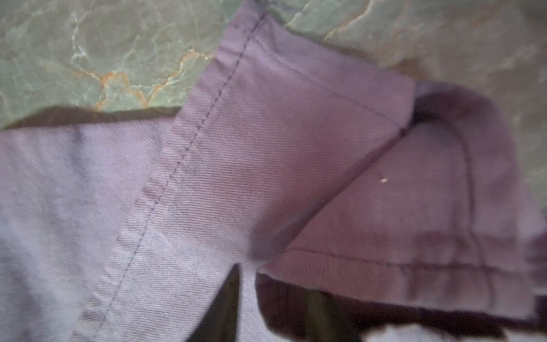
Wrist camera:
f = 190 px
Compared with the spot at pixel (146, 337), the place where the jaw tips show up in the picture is higher.
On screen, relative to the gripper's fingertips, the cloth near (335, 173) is higher.
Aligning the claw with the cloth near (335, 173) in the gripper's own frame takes 0.036 m to the right and 0.037 m up.
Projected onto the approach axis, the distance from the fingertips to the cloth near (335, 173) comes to 0.029 m.
